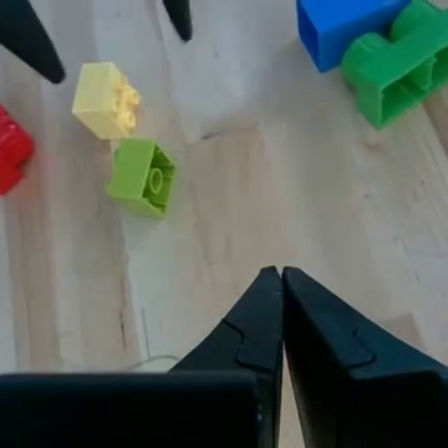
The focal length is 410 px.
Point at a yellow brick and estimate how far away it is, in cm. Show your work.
Pixel: (106, 95)
Opposite edges: (100, 137), (113, 65)
Apparent size = sqrt((113 - 100)^2 + (137 - 65)^2) = 73 px
Actual size: about 4.2 cm
Depth = focal length * actual size / apparent size = 410 * 4.2 / 73 = 23.6 cm
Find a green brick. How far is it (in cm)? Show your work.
Pixel: (144, 172)
Opposite edges: (132, 211), (150, 141)
Apparent size = sqrt((150 - 132)^2 + (211 - 141)^2) = 72 px
Actual size: about 3.7 cm
Depth = focal length * actual size / apparent size = 410 * 3.7 / 72 = 21.1 cm
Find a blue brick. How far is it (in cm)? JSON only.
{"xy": [335, 20], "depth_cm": 20.7}
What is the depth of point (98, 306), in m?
0.218
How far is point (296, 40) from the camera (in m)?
0.245
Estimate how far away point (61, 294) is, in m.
0.224
